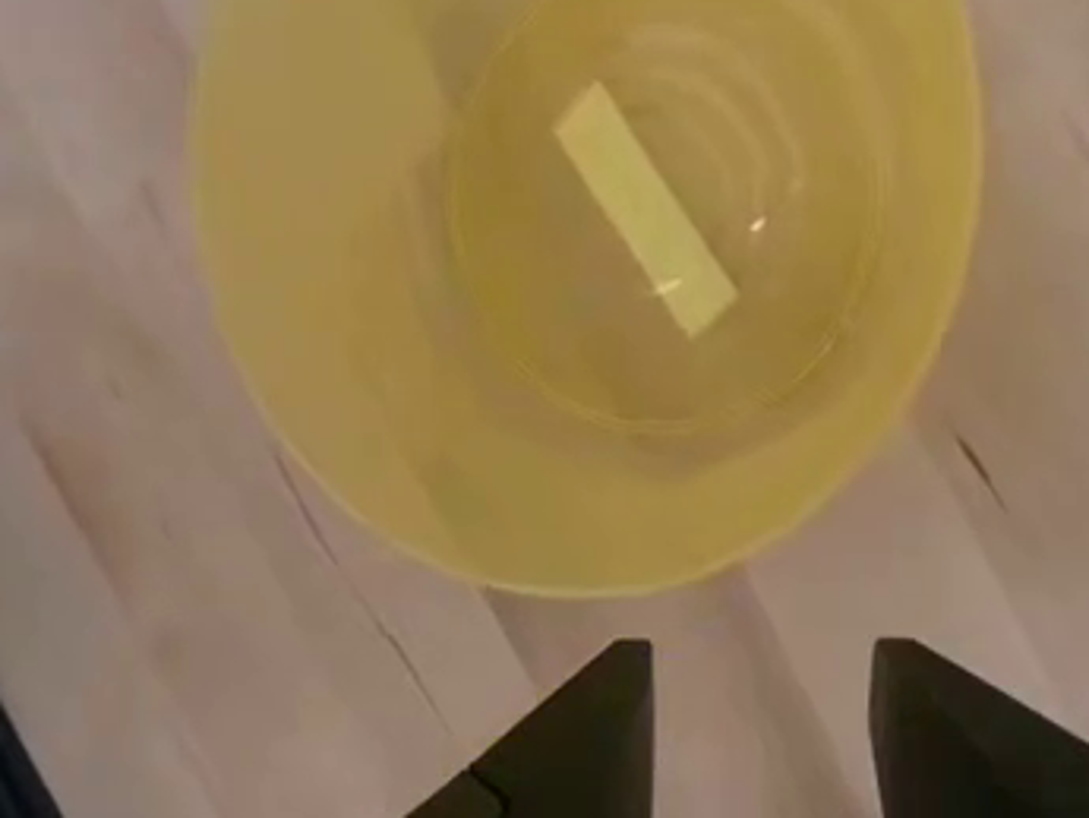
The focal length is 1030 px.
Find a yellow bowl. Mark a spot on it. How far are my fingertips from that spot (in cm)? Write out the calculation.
Where the fingertips would meet: pixel (780, 677), depth ≈ 10.9 cm
Yellow bowl: pixel (585, 150), depth ≈ 17.9 cm
Forward = object depth - fingertip depth = 17.9 - 10.9 = 7.0 cm
Right of the fingertips ≈ -2.7 cm
Down from the fingertips ≈ -8.0 cm
Straight-line distance = √(forward² + right² + down²) = √(7.0² + (-2.7)² + (-8.0)²) = 11.0 cm
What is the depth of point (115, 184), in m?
0.216
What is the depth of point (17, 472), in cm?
24.2
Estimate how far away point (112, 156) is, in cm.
21.5
